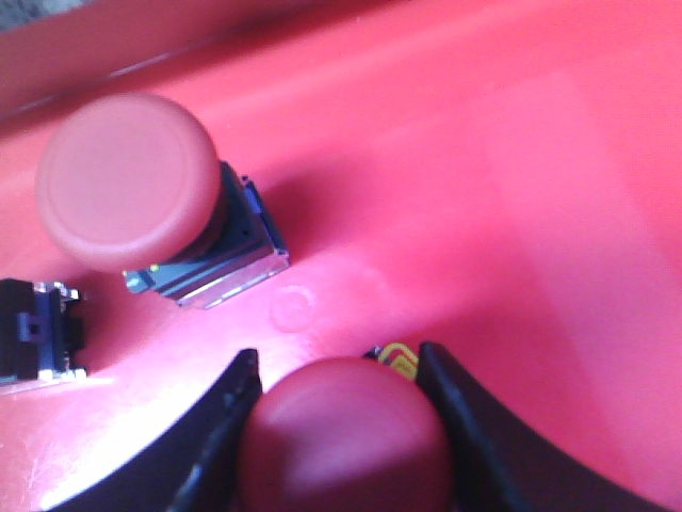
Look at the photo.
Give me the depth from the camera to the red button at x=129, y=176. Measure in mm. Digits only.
107
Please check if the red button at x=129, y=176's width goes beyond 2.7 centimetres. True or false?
true
